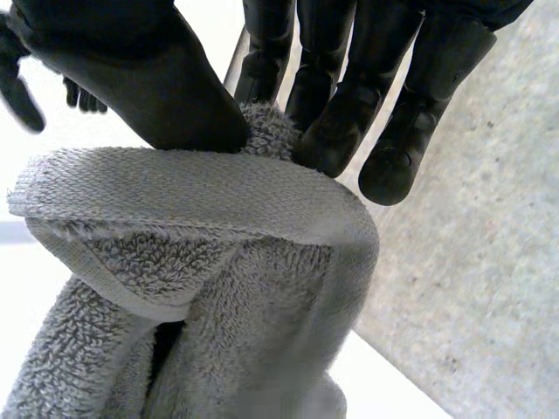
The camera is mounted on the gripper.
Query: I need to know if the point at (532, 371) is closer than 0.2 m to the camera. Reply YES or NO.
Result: NO.
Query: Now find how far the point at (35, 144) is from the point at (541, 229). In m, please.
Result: 0.950 m.
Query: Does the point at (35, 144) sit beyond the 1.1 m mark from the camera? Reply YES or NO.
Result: NO.
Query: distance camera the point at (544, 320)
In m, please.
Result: 0.468 m.
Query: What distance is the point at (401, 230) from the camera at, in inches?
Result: 23.8 in.
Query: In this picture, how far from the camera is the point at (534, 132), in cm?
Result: 48.5 cm.
